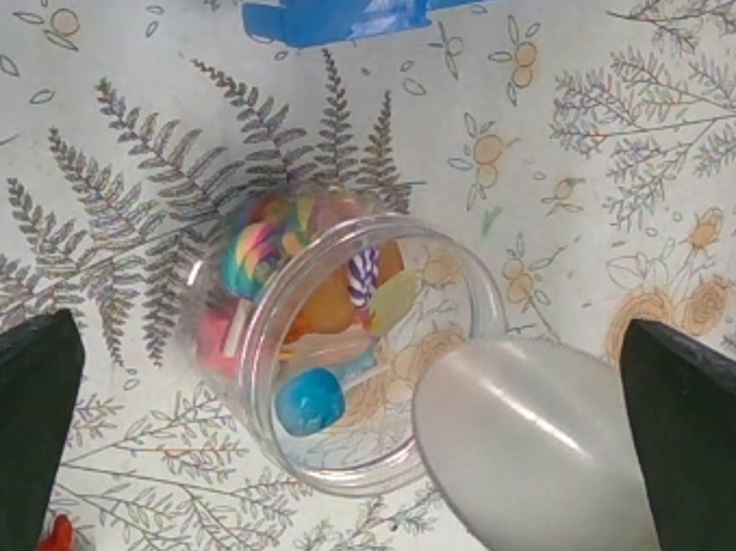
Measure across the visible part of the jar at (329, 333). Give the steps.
True span ~ 8.2 cm
Edge pixels: (263, 449), (397, 216)
Apparent span = sqrt((397 - 263)**2 + (449 - 216)**2) = 269 px
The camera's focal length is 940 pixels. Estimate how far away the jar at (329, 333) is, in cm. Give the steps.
Distance = focal length * true span / apparent span = 940 * 8.2 / 269 = 28.7 cm
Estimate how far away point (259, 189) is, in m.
0.301
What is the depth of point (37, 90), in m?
0.258
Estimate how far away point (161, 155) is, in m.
0.281
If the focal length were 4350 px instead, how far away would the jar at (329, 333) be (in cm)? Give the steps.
Distance = focal length * true span / apparent span = 4350 * 8.2 / 269 = 132.6 cm
